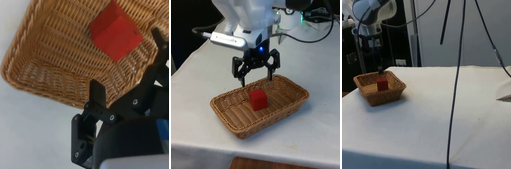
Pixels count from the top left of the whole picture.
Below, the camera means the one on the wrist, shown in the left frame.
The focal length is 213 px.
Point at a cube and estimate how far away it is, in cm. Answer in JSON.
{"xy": [115, 32], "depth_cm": 26.5}
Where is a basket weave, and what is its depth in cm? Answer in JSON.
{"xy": [46, 59], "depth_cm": 35.1}
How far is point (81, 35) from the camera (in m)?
0.327
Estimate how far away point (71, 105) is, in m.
0.362
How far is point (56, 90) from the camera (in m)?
0.349
